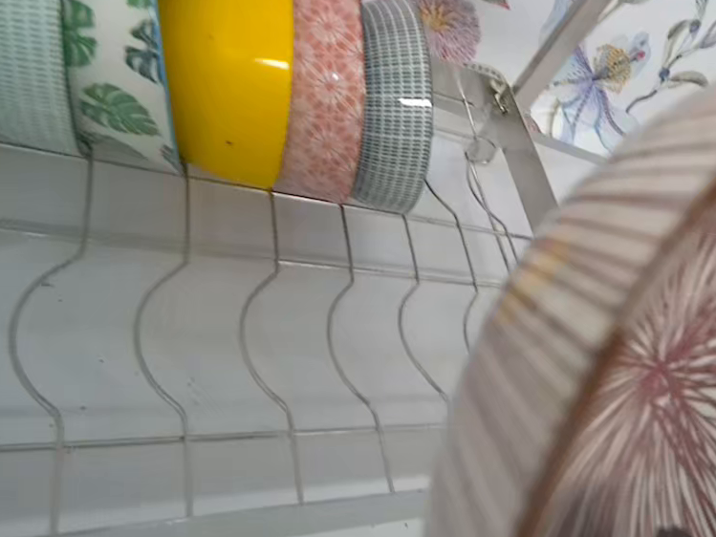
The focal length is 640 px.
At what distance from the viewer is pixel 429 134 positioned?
1.070ft

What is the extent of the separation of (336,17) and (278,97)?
4.4 centimetres

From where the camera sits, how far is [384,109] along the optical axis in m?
0.324

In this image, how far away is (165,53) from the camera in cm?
30.1

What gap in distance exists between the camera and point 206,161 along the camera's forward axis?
33.0 centimetres

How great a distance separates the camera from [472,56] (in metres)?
0.575

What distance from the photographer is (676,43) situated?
22.54 inches

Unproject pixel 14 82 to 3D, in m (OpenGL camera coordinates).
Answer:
(-0.117, 0.065, -0.279)

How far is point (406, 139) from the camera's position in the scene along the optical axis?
1.075 feet

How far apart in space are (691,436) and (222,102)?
24.5 centimetres

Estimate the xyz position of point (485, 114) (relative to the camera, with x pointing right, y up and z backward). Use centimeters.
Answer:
(9.5, 10.9, -47.4)

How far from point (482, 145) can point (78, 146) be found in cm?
27.7

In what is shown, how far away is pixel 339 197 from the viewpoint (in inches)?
13.66

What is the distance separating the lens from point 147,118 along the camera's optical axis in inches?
11.55

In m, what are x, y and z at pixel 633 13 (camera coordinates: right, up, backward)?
(0.254, 0.225, -0.549)
